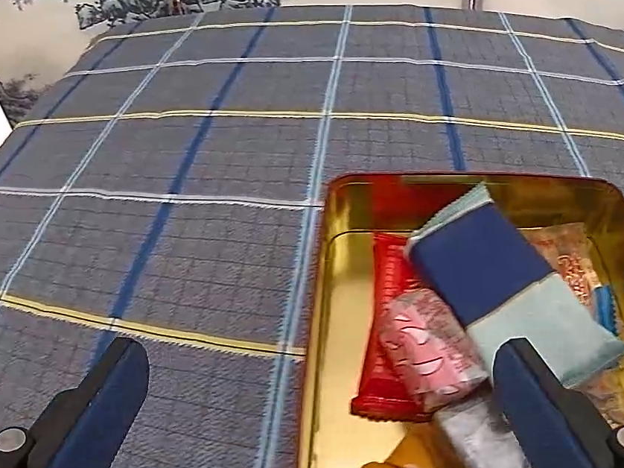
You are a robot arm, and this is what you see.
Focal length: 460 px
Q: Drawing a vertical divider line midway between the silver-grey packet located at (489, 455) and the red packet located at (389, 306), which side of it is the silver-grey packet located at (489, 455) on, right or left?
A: Right.
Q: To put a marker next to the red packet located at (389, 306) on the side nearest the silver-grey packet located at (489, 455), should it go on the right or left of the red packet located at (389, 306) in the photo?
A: Right.
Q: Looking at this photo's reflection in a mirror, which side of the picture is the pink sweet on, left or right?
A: Left.
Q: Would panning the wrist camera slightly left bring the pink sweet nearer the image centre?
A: No.
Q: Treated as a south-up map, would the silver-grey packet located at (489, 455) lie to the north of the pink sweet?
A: Yes.
